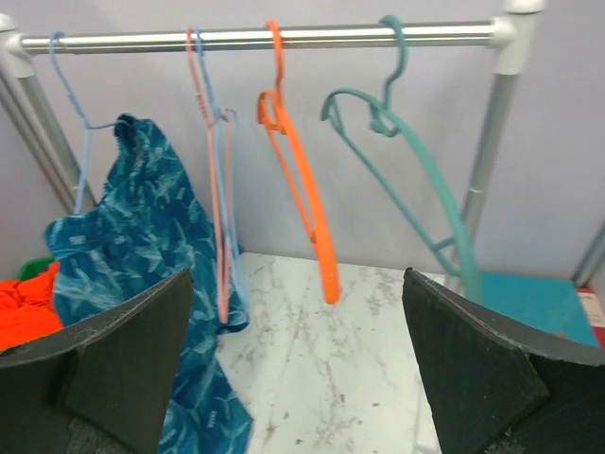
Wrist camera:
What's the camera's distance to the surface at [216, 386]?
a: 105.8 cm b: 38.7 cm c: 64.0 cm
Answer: c: 64.0 cm
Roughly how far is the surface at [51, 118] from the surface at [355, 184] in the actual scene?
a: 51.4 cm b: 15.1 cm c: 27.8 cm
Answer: a: 51.4 cm
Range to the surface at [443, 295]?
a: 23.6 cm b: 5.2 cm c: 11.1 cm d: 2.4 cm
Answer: c: 11.1 cm
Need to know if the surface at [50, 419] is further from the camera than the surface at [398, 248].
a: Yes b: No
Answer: b: No
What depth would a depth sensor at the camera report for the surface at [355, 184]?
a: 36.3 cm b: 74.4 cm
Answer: b: 74.4 cm
